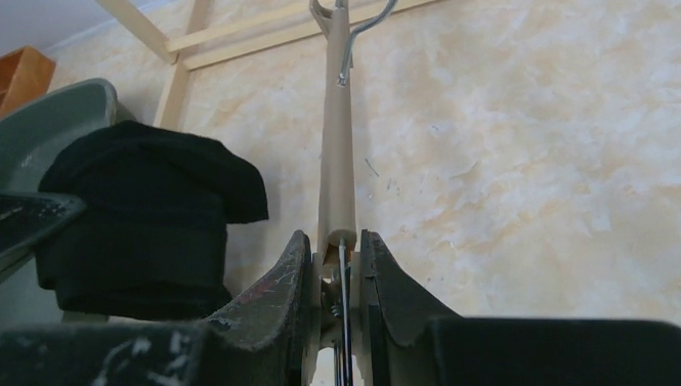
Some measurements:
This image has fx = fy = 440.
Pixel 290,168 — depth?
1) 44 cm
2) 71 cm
1
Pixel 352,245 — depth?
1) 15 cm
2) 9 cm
1
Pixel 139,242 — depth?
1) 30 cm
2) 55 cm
1
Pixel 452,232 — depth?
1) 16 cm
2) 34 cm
2
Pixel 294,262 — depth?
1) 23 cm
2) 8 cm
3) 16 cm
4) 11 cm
4
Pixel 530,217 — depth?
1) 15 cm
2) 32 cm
2
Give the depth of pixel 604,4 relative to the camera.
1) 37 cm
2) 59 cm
1
